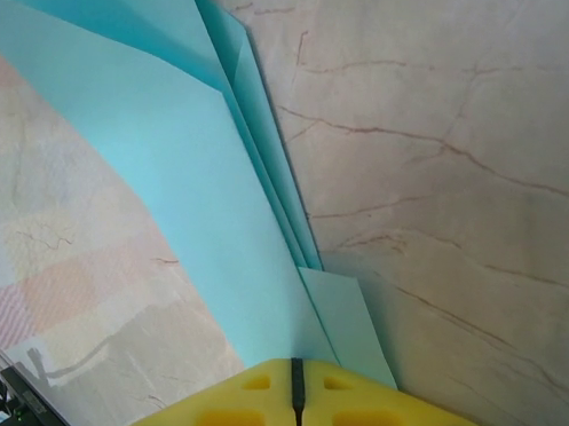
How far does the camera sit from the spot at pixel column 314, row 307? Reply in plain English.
Measured from the camera, the spot at pixel column 314, row 307 is 83 millimetres away.
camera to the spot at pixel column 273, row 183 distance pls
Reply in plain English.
From the viewpoint of this photo, the spot at pixel column 273, row 183 is 79 millimetres away.
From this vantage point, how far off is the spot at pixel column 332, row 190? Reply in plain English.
The camera sees the spot at pixel column 332, row 190 at a depth of 71 millimetres.
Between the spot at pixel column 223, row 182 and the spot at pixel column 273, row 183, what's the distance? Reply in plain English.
The segment joining the spot at pixel column 223, row 182 and the spot at pixel column 273, row 183 has a length of 12 millimetres.
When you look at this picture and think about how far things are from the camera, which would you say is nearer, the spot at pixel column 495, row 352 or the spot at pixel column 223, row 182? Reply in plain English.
Comparing the spot at pixel column 495, row 352 with the spot at pixel column 223, row 182, the nearer to the camera is the spot at pixel column 495, row 352.
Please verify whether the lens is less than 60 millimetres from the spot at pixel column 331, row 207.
No.
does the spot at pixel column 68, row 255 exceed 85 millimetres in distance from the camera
Yes.
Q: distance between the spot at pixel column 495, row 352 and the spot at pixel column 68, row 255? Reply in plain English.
The vector from the spot at pixel column 495, row 352 to the spot at pixel column 68, row 255 has a length of 167 millimetres.
